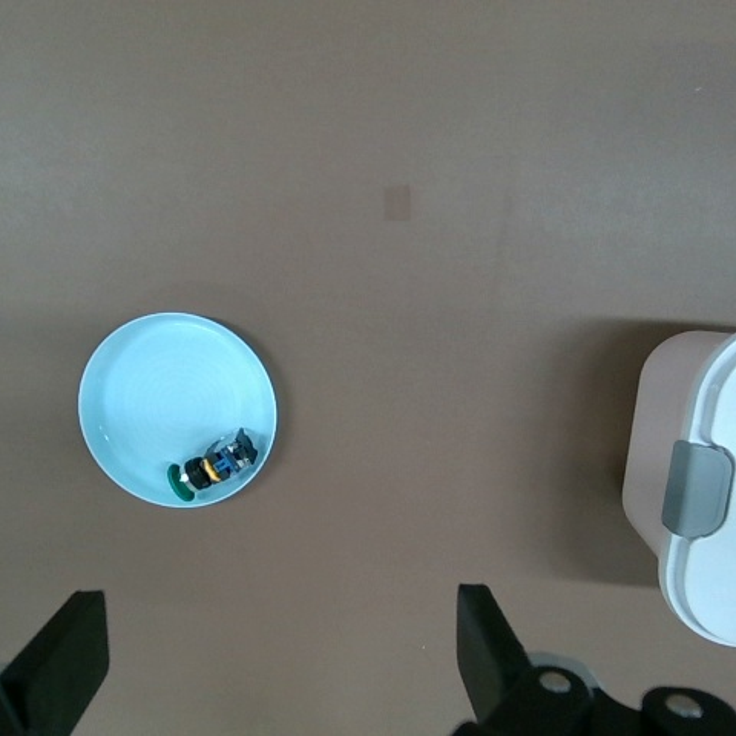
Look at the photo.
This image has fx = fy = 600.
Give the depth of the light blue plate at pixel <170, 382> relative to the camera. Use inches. 21.9 inches.
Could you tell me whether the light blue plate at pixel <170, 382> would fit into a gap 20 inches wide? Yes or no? Yes.
